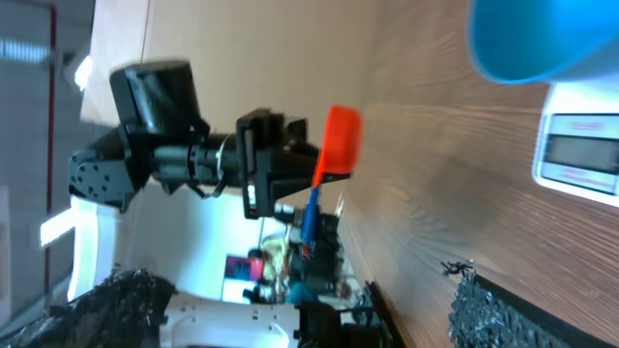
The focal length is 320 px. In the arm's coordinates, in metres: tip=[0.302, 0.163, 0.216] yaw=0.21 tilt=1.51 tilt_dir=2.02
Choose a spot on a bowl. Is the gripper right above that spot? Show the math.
Bowl: at (542, 39)
Spot straight below the gripper: right of the picture
Gap right in the picture ≈ 0.061 m (as if seen from straight overhead; perspective puts the point's pixel left of the landing spot)
Gap up in the picture ≈ 0.213 m
Picture right, in the arm's axes = (cos(yaw), sin(yaw)) = (cos(0.21), sin(0.21)) = (0.978, 0.208)
Picture up, in the arm's axes = (-sin(yaw), cos(yaw)) = (-0.208, 0.978)
Move = gap right * picture right + gap up * picture up = 0.061 * (0.978, 0.208) + 0.213 * (-0.208, 0.978) = (0.015, 0.221) m
New position = tip + move = (0.302, 0.163) + (0.015, 0.221) = (0.317, 0.384) m
Length of the move = sqrt(0.015^2 + 0.221^2) = 0.222 m
Lined up (within 0.02 m)? 0.222 >= 0.02, so no
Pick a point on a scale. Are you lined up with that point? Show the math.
Scale: at (580, 145)
Spot straight below the gripper: right of the picture
Gap right in the picture ≈ 0.009 m (as if seen from straight overhead; perspective puts the point's pixel left of the landing spot)
Gap up in the picture ≈ 0.146 m
Picture right, in the arm's axes = (cos(yaw), sin(yaw)) = (cos(0.21), sin(0.21)) = (0.978, 0.208)
Picture up, in the arm's axes = (-sin(yaw), cos(yaw)) = (-0.208, 0.978)
Move = gap right * picture right + gap up * picture up = 0.009 * (0.978, 0.208) + 0.146 * (-0.208, 0.978) = (-0.022, 0.145) m
New position = tip + move = (0.302, 0.163) + (-0.022, 0.145) = (0.280, 0.308) m
Length of the move = sqrt((-0.022)^2 + 0.145^2) = 0.147 m
Lined up (within 0.02 m)? 0.147 >= 0.02, so no
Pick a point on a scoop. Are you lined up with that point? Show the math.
Scoop: at (340, 140)
Spot straight below the gripper: right of the picture
Gap right in the picture ≈ -0.059 m
Gap up in the picture ≈ 0.188 m
Picture right, in the arm's axes = (cos(yaw), sin(yaw)) = (cos(0.21), sin(0.21)) = (0.978, 0.208)
Picture up, in the arm's axes = (-sin(yaw), cos(yaw)) = (-0.208, 0.978)
Move = gap right * picture right + gap up * picture up = -0.059 * (0.978, 0.208) + 0.188 * (-0.208, 0.978) = (-0.097, 0.172) m
New position = tip + move = (0.302, 0.163) + (-0.097, 0.172) = (0.205, 0.335) m
Length of the move = sqrt((-0.097)^2 + 0.172^2) = 0.197 m
Lined up (within 0.02 m)? 0.197 >= 0.02, so no
